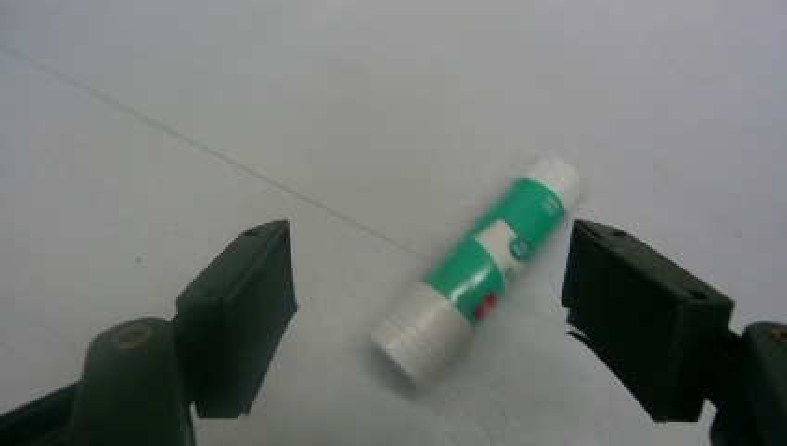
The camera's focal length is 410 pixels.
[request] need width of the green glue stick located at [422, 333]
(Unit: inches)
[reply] Approx. 0.9 in
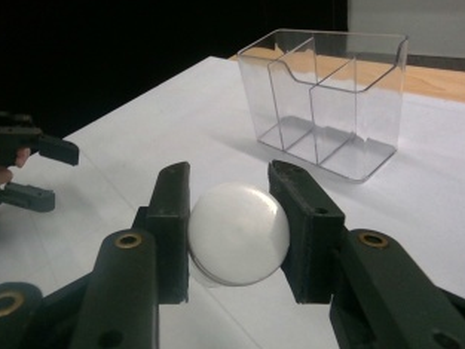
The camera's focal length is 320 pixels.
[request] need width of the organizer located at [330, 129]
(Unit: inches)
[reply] Approx. 5.0 in
